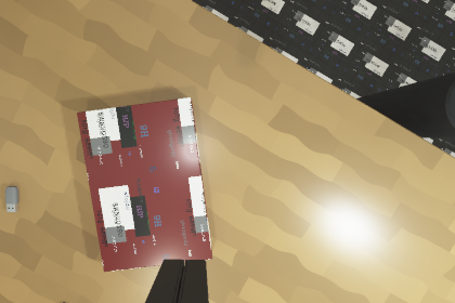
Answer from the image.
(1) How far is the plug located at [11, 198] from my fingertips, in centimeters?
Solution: 32.3cm
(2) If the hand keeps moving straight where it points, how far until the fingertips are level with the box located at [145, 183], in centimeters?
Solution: 18.2cm
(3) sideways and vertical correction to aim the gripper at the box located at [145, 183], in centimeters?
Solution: 6.8cm to the left, 0.8cm up
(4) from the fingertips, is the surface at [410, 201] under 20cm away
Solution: No
